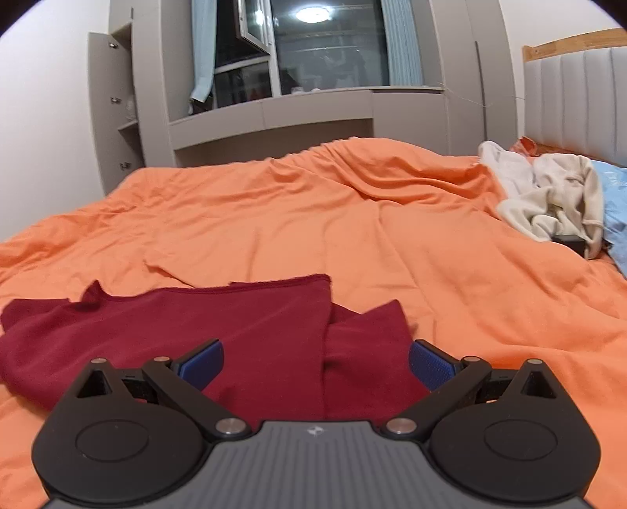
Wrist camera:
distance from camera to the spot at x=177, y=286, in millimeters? 429 millimeters
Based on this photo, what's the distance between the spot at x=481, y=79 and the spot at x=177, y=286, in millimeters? 1983 millimeters
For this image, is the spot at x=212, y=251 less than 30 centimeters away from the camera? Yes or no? no
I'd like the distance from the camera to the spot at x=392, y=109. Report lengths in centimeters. 151.6 centimeters
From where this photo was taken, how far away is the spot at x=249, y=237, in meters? 0.572 meters
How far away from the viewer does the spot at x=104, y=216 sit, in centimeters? 89.3 centimeters
